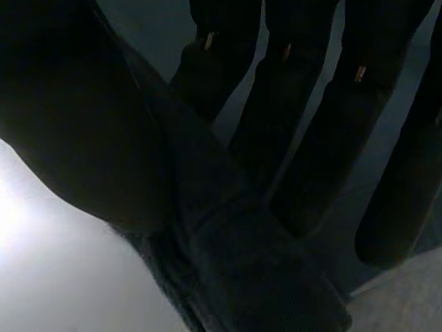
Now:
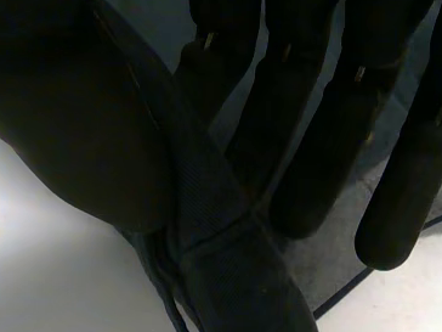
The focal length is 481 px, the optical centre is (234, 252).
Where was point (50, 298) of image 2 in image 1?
[133, 262]
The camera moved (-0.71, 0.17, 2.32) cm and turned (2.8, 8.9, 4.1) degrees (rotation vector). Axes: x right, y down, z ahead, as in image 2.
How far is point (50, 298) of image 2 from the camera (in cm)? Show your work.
Same point in image 1: (133, 262)
Lens distortion: small
Corrected for the turn = (133, 262) rotated by (-2.8, -8.9, -4.1) degrees = (53, 297)
Shift in x = 53 − 50 = 3 px, too small to triangulate
Depth by eye ≈ 15.1 cm
